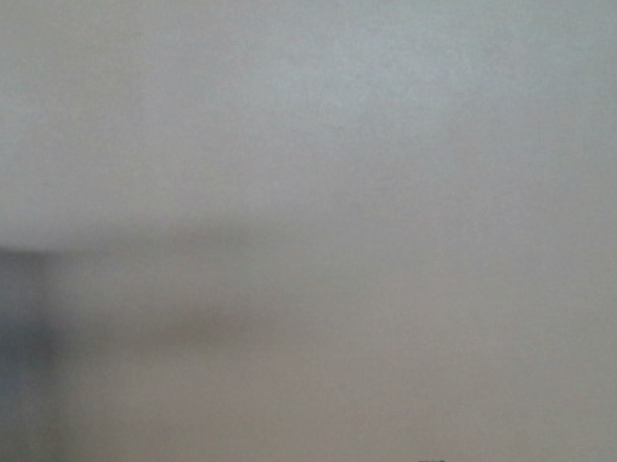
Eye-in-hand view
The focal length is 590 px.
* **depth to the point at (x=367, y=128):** 61.3 cm
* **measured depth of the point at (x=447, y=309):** 64.7 cm
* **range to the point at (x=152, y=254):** 62.3 cm
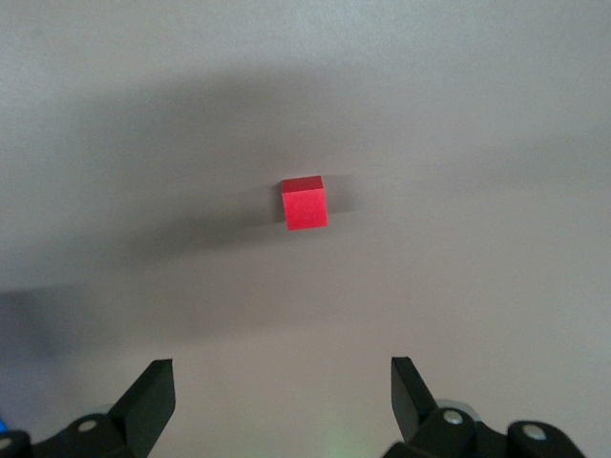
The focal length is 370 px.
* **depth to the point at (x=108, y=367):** 42.4 cm
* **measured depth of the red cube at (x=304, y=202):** 30.9 cm
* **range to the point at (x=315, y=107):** 30.7 cm
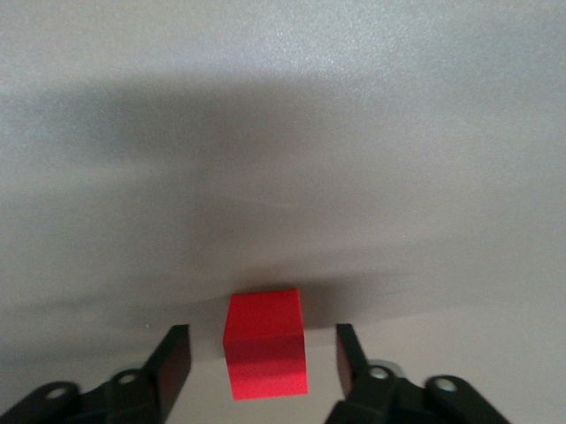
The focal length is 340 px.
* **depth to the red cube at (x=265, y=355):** 14.8 cm
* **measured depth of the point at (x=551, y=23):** 13.6 cm
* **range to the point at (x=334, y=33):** 13.5 cm
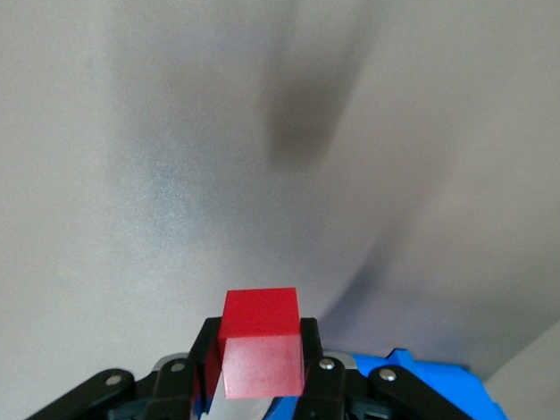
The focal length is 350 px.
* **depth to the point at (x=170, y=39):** 18.3 cm
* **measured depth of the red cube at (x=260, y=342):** 14.4 cm
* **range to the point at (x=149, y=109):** 20.3 cm
